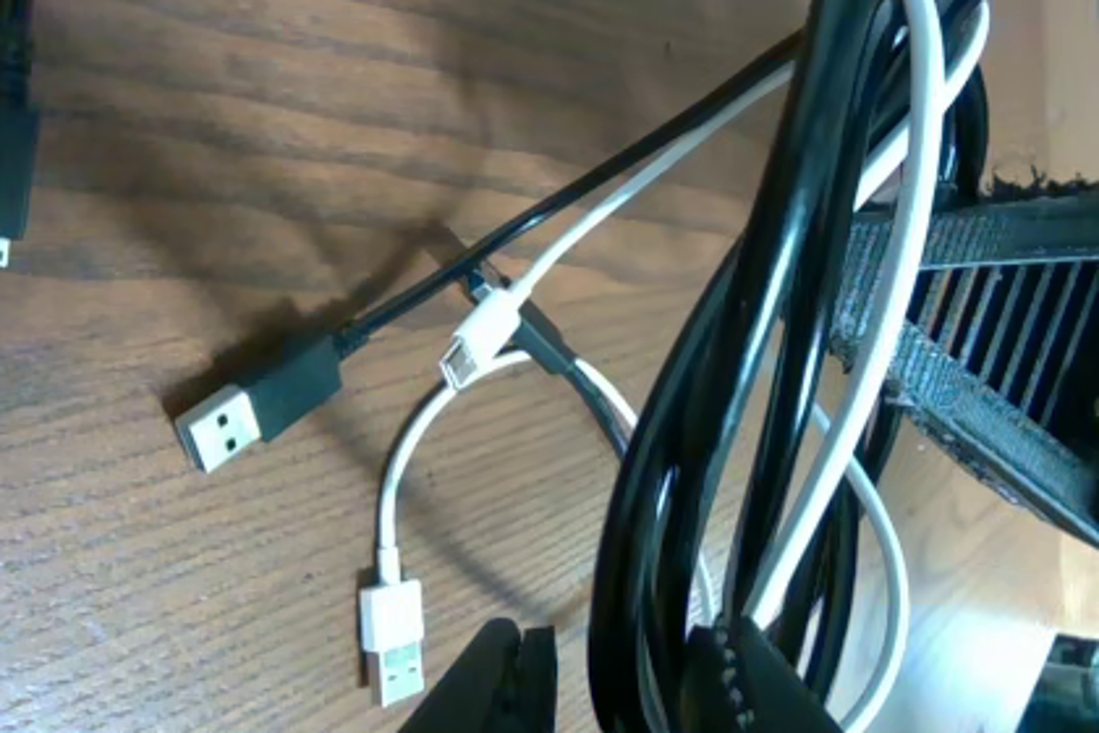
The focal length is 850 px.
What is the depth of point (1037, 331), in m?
0.149
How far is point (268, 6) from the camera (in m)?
0.173
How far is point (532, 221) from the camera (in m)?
0.230
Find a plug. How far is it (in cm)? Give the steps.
Location: (393, 616)
Endpoints: (389, 584), (397, 699)
Size in pixels = √((397 - 389)² + (699 - 584)²) = 115 px
Actual size ≈ 2.8 cm
Distance = focal length × actual size / size in pixels = 850 × 2.8 / 115 = 20.7 cm
